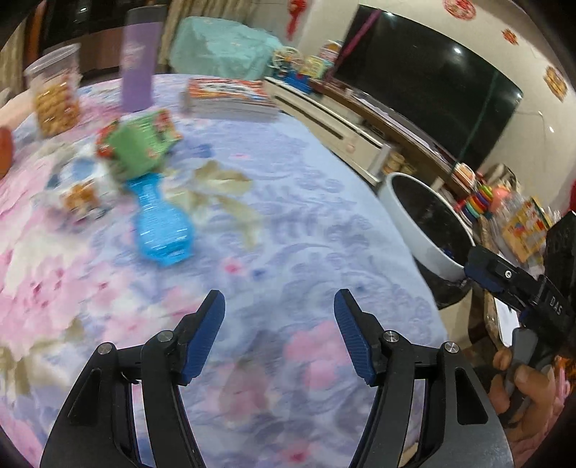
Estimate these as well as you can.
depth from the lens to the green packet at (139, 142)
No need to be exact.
Maybe 15 centimeters.
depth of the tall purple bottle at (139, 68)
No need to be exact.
Maybe 23 centimeters.
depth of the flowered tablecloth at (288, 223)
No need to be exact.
Maybe 20 centimeters.
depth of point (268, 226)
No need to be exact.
Maybe 20 centimeters.
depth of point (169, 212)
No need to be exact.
Maybe 16 centimeters.
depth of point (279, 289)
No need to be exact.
Maybe 16 centimeters.
